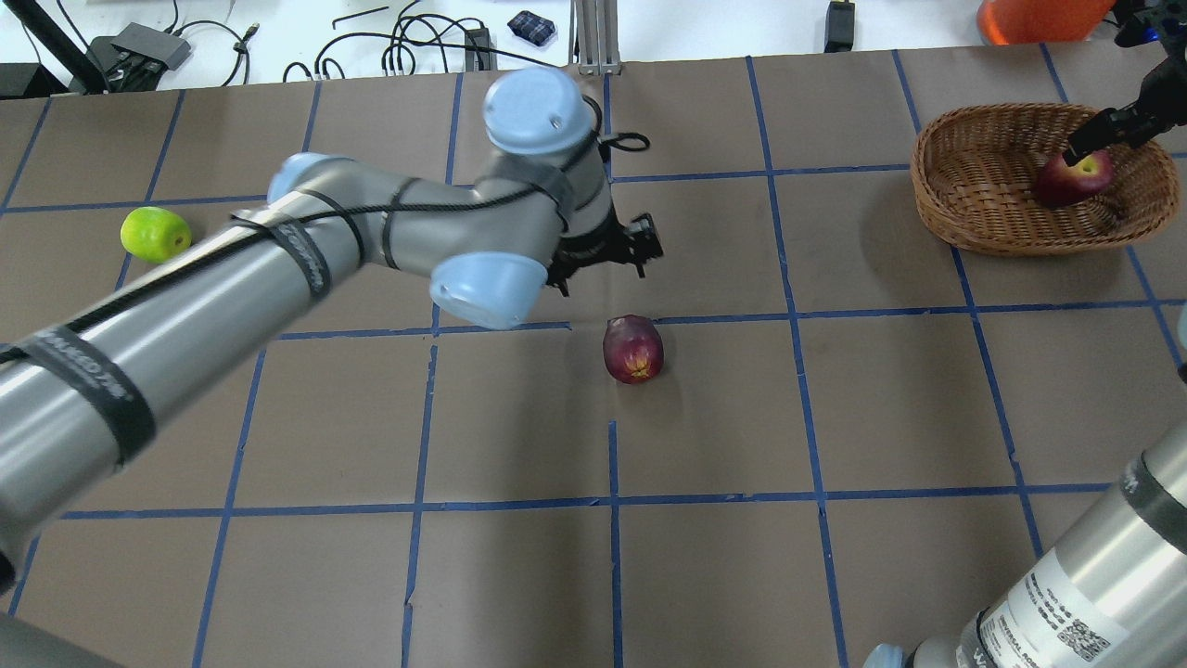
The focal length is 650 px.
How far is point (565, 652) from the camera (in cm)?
71.8
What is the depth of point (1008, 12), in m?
1.082
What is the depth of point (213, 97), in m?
1.100
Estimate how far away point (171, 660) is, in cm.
74.2
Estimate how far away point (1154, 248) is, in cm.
87.6
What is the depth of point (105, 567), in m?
0.790
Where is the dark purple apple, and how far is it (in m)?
(633, 350), 0.790 m
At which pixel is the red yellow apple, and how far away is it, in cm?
(1060, 184), 86.6 cm
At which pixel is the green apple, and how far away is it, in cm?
(151, 235), 90.4 cm
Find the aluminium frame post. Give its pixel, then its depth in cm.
(593, 37), 99.9 cm
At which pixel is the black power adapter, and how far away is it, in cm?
(839, 18), 116.8 cm
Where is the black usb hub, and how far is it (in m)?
(137, 59), 1.230 m
